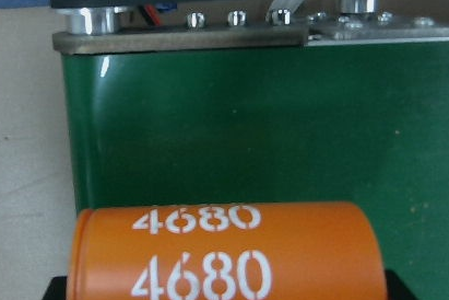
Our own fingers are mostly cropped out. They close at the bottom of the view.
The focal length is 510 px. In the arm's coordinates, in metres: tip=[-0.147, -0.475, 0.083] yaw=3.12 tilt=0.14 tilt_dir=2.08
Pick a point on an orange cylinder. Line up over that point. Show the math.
Orange cylinder: pixel (238, 285)
Where the gripper would land: (219, 288)
Offset right in the image ≈ 0.001 m
Offset up in the image ≈ 0.021 m
Image right, in the arm's axes = (cos(yaw), sin(yaw)) = (cos(3.12), sin(3.12)) = (-1.000, 0.022)
Image up, in the arm's axes = (-sin(yaw), cos(yaw)) = (-0.022, -1.000)
Move = offset right · image right + offset up · image up = 0.001 · (-1.000, 0.022) + 0.021 · (-0.022, -1.000) = (-0.001, -0.021) m
Target = tip + move = (-0.147, -0.475) + (-0.001, -0.021) = (-0.148, -0.496) m
Distance to move = √((-0.001)² + (-0.021)²) = 0.021 m
Already lined up (within 0.02 m)? 0.021 ≥ 0.02, so no
